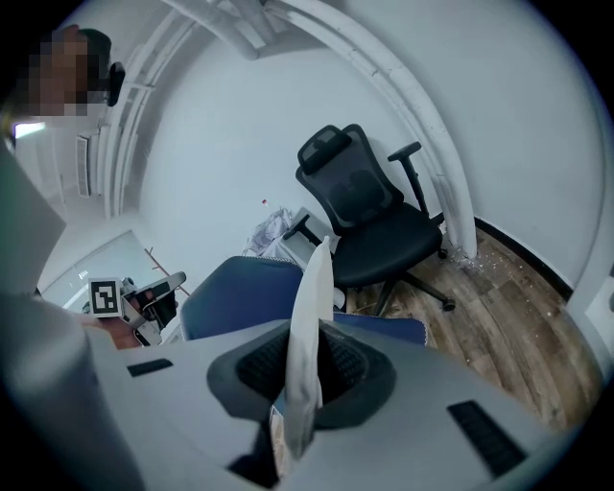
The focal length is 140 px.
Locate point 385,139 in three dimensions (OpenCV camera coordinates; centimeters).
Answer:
(52.4, -71.8, 77.5)

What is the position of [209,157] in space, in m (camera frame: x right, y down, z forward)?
(-0.846, -0.782, 1.022)

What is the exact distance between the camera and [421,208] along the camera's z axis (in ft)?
1.861

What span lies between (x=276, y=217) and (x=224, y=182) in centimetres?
77.8

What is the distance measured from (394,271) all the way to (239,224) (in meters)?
1.274

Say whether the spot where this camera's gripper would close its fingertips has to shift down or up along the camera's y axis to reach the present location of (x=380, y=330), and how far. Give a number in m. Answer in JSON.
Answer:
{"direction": "down", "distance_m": 0.161}

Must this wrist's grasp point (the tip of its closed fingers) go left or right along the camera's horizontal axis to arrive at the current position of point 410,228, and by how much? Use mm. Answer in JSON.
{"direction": "right", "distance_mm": 429}

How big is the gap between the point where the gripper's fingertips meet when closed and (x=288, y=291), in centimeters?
38.3

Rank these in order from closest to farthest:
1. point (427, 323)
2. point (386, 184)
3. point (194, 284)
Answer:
point (427, 323)
point (386, 184)
point (194, 284)

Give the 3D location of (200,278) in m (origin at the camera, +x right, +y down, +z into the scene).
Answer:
(-1.550, 0.459, 1.834)

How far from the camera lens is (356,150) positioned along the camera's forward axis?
73.7 cm

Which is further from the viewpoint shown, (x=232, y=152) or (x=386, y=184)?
(x=232, y=152)

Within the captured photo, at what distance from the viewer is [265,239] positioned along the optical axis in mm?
781

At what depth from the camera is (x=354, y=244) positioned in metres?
0.767

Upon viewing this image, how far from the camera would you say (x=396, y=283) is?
85.2 centimetres

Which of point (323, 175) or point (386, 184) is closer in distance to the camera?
point (386, 184)

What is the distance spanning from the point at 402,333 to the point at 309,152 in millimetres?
961

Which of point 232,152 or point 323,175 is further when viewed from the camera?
point 232,152

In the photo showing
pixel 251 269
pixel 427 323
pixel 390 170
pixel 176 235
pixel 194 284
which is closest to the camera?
pixel 251 269

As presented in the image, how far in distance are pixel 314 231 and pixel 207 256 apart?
1359mm

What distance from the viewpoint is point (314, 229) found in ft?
3.647

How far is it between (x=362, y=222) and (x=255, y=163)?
0.895 meters

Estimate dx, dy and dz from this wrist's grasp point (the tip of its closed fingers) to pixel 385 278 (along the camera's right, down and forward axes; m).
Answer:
(0.308, 0.067, 0.407)

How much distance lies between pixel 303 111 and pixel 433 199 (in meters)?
1.130

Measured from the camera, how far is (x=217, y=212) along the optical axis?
126.0 centimetres

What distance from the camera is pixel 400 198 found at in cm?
74.6

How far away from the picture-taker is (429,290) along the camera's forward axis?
57.7 centimetres
